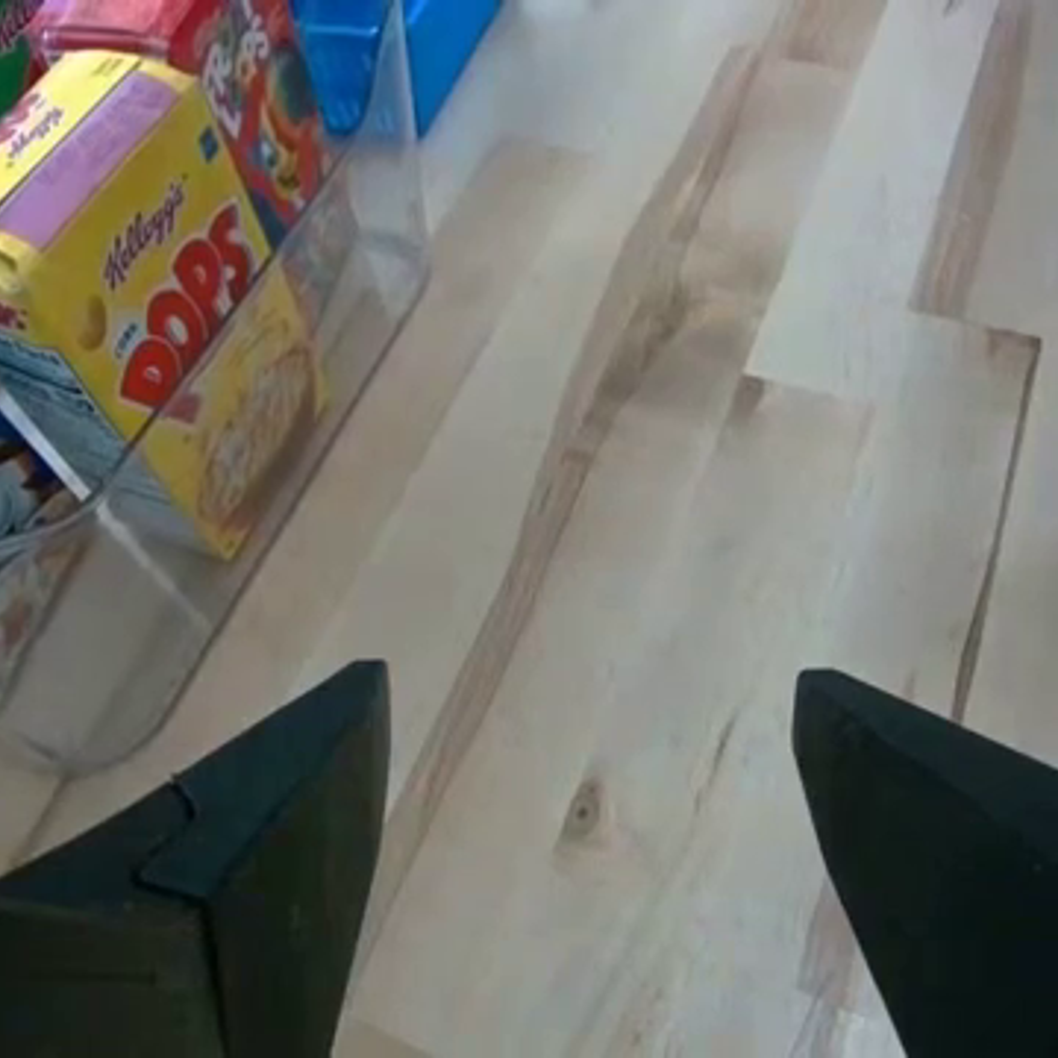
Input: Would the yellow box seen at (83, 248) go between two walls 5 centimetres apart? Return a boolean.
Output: false
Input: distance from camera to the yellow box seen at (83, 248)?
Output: 21.1 centimetres
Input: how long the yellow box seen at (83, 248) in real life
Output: 12.1 centimetres
